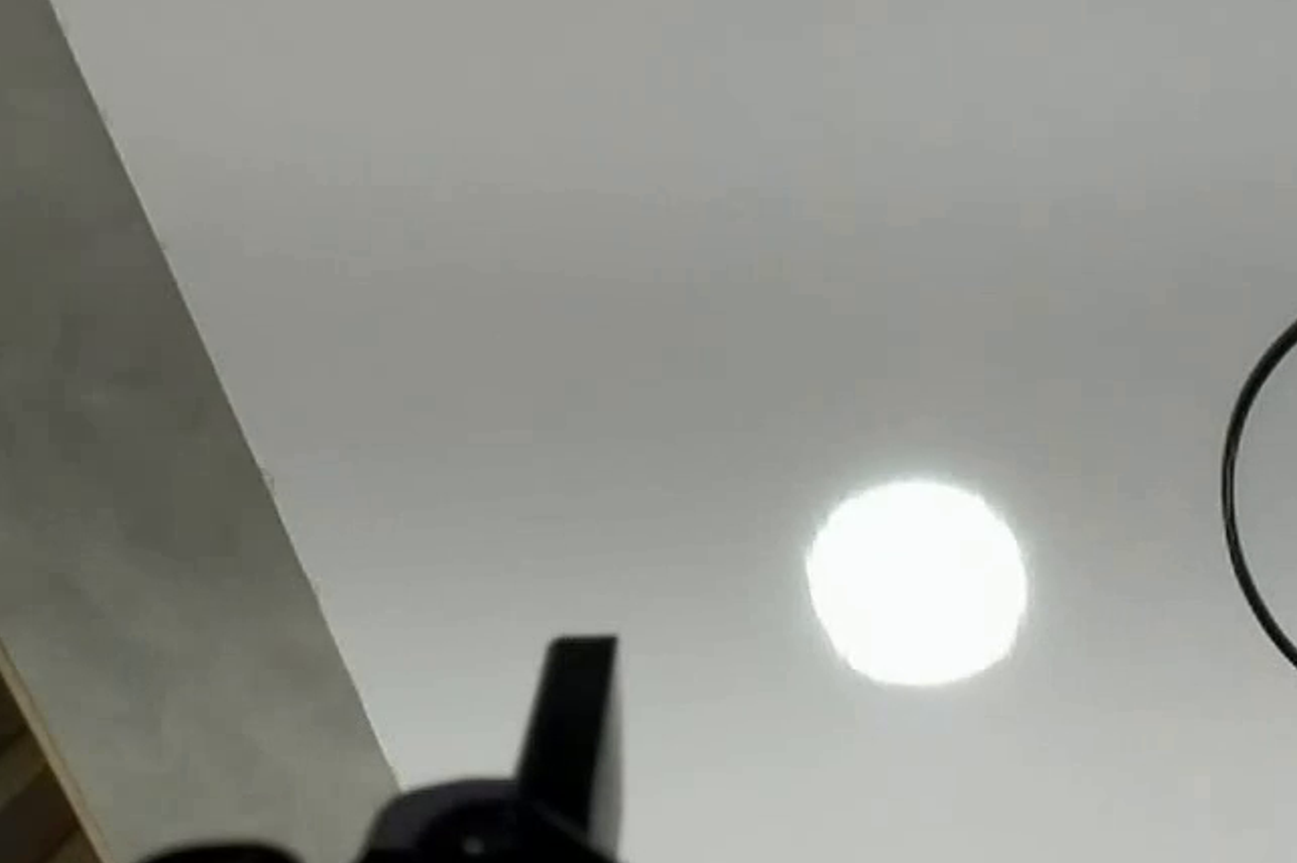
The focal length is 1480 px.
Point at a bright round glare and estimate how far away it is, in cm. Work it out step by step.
Location: (914, 571)
Edges: (815, 608), (1021, 557)
Size in pixels = sqrt((1021 - 815)^2 + (608 - 557)^2) = 212 px
True size: about 8.5 cm
Depth = focal length * true size / size in pixels = 1480 * 8.5 / 212 = 59.3 cm
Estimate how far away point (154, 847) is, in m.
0.72
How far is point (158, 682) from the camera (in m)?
0.67
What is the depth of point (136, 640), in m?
0.66
